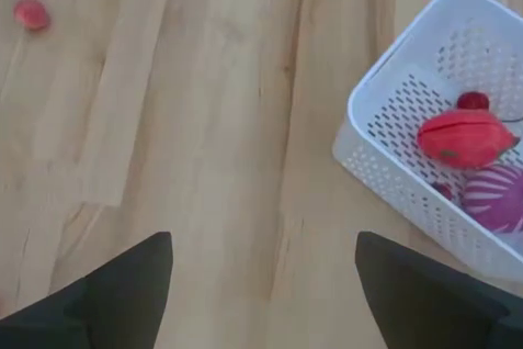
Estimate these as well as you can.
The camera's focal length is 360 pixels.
Q: To drag the red fruit at (474, 99) toward the centre of the photo, which way should it be pulled, left or right?
[A] left
[B] right
A: A
Q: Rejecting the object shown lower in the frame, which of the red fruit at (474, 99) or the toy at (503, 200) would be chosen?
[A] the toy
[B] the red fruit
A: B
Q: If the gripper ignored the item closer to the image's top edge, which of the red fruit at (474, 99) or the toy at (503, 200) would it pick?
[A] the toy
[B] the red fruit
A: A
